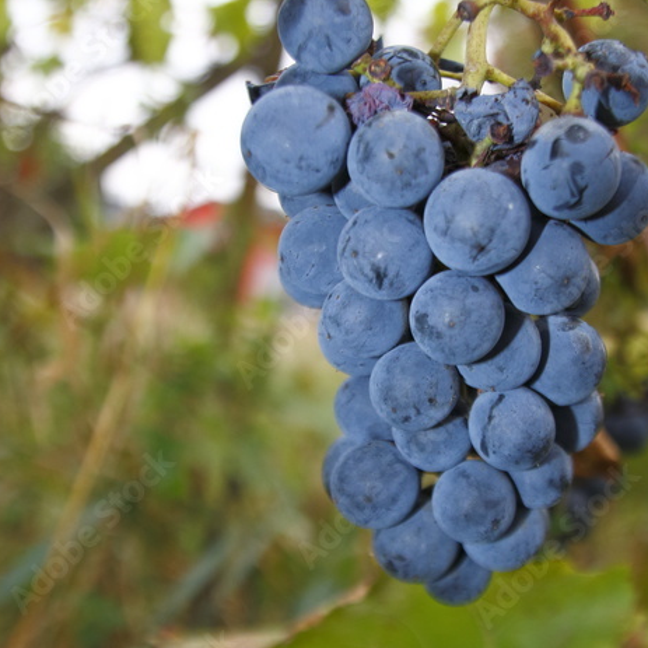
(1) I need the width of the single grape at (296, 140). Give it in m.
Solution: I'd put it at 0.016 m.
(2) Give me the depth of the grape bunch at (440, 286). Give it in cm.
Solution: Roughly 16.7 cm.
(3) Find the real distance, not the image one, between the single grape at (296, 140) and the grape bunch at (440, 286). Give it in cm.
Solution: About 2.9 cm, straight-line.
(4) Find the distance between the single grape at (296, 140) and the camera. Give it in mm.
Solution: That's 168 mm.
